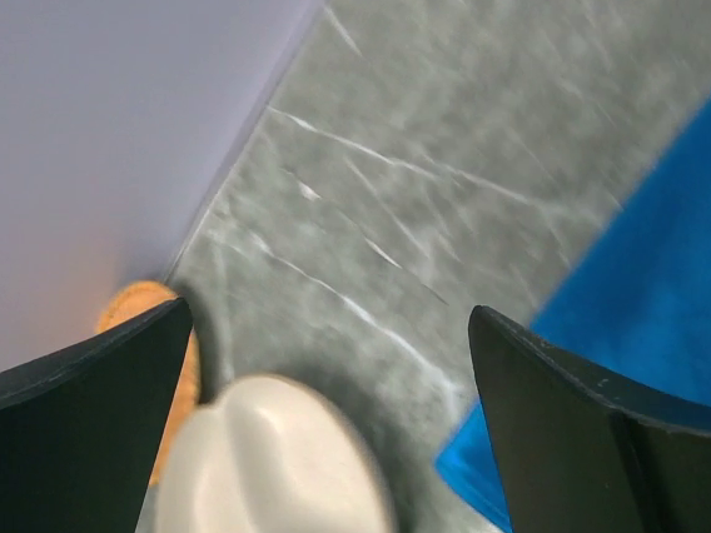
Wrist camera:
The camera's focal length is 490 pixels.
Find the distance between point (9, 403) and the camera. 7.2 centimetres
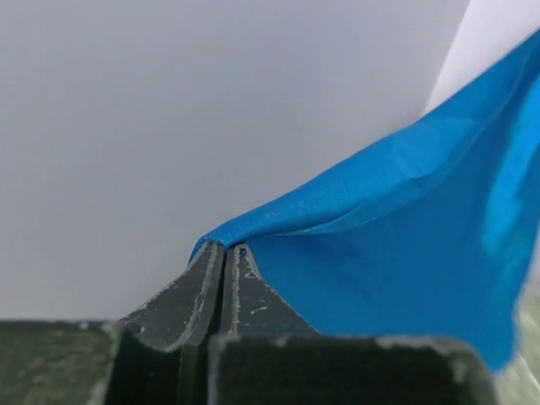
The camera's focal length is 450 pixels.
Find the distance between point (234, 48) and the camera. 37.7 centimetres
